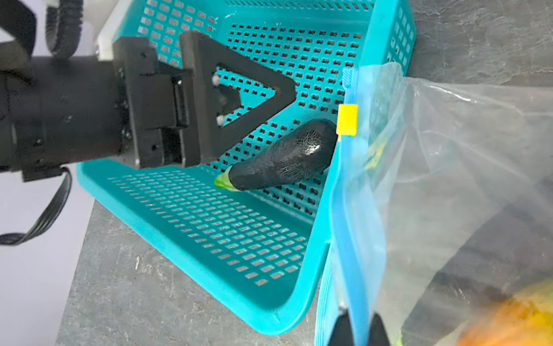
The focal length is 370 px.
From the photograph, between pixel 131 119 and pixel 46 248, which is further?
pixel 46 248

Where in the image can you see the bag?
(481, 158)

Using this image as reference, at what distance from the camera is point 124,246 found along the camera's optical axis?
0.589 meters

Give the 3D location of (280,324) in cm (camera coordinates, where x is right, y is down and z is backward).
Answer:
(0.5, 7.9, -22.9)

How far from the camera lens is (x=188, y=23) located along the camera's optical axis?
0.475m

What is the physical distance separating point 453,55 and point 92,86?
245 millimetres

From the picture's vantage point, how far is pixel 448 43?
275 mm

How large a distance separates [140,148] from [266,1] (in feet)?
0.836

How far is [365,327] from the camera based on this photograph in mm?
86

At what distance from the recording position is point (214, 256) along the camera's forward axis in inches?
11.57

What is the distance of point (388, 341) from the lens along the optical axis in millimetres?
83

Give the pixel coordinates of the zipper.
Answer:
(353, 240)

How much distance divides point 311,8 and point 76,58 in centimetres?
21.8

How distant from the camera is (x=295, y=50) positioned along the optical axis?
0.399 meters

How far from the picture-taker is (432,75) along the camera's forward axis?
0.281 meters

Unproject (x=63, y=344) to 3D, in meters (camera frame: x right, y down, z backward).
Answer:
(-0.299, 0.228, -0.666)

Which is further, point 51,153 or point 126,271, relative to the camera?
point 126,271

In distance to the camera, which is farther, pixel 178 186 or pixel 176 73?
pixel 178 186

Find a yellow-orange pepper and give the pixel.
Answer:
(532, 343)

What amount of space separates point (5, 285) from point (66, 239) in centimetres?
8.9
